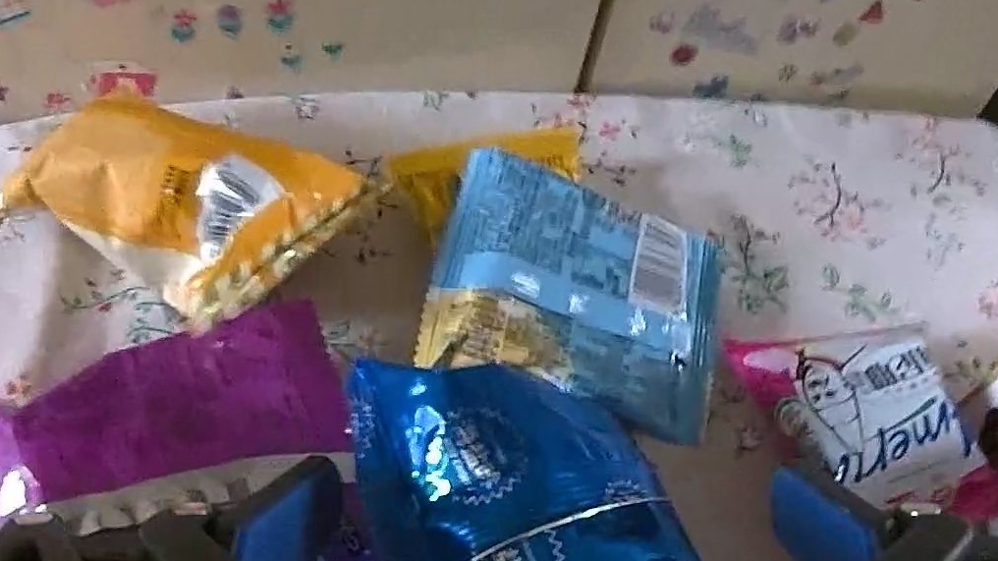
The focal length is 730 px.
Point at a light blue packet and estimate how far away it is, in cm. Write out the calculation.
Pixel: (577, 283)
Opposite edges: (437, 250), (714, 337)
Size in pixels = √((714 - 437)² + (337 - 250)²) = 290 px
Real size ≈ 8.7 cm
Distance from the camera = focal length · real size / size in pixels = 730 · 8.7 / 290 = 21.9 cm
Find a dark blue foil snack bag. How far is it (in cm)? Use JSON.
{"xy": [528, 500], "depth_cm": 12.1}
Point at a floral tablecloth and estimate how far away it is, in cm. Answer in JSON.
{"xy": [912, 184], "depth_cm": 32.0}
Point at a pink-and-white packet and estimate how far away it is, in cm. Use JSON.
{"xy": [871, 412], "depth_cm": 18.7}
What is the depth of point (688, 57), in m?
0.308
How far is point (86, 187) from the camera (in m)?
0.178
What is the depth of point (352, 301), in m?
0.218
